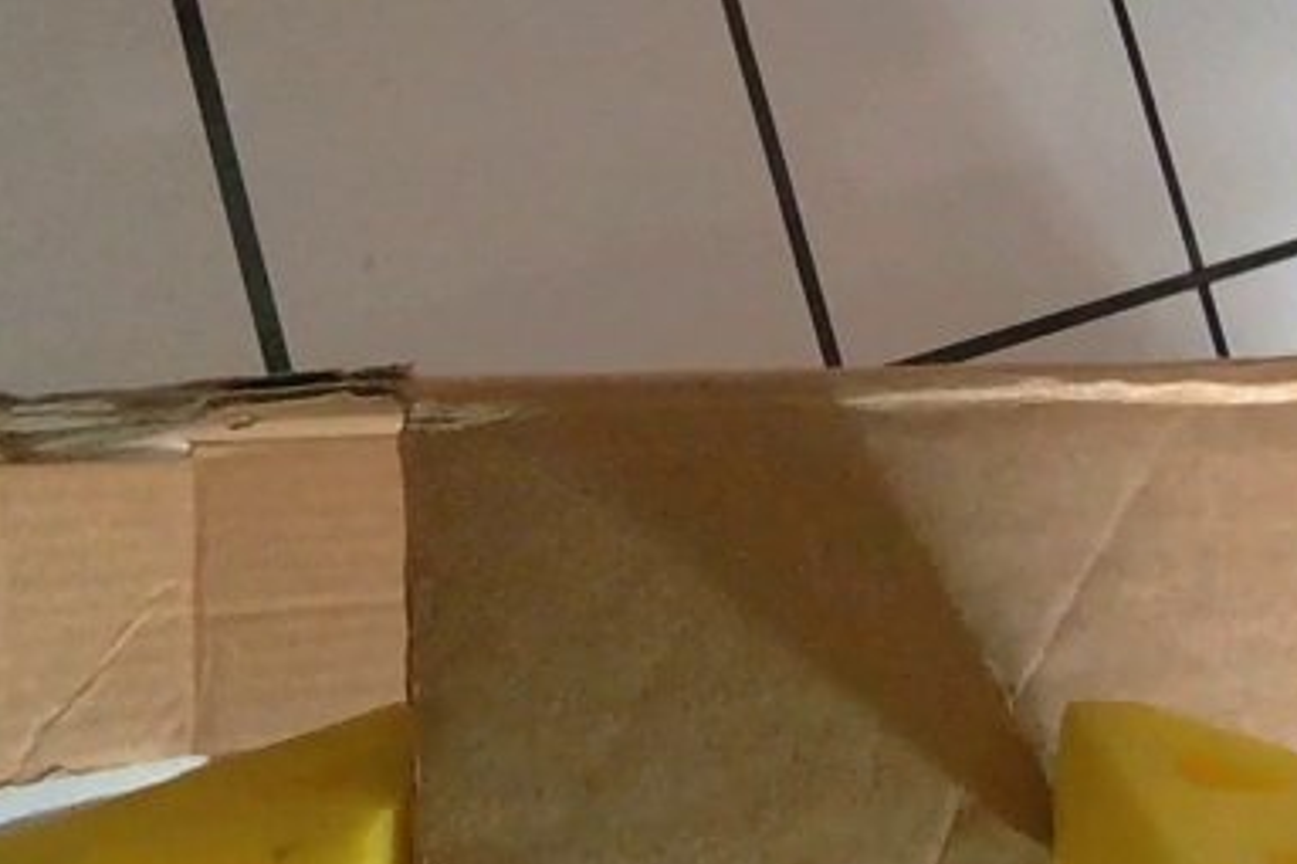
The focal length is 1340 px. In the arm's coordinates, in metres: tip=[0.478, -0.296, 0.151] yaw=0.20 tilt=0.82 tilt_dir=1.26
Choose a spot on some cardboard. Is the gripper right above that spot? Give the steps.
Cardboard: pixel (760, 638)
Where the gripper would land: (762, 763)
Offset right in the image ≈ -0.006 m
Offset up in the image ≈ 0.008 m
Image right, in the arm's axes = (cos(yaw), sin(yaw)) = (cos(0.20), sin(0.20)) = (0.980, 0.199)
Image up, in the arm's axes = (-sin(yaw), cos(yaw)) = (-0.199, 0.980)
Move = offset right * image right + offset up * image up = -0.006 * (0.980, 0.199) + 0.008 * (-0.199, 0.980) = (-0.007, 0.007) m
Target = tip + move = (0.478, -0.296) + (-0.007, 0.007) = (0.471, -0.289) m
Length of the move = sqrt((-0.007)^2 + 0.007^2) = 0.010 m
Lined up (within 0.02 m)? 0.010 < 0.02, so yes
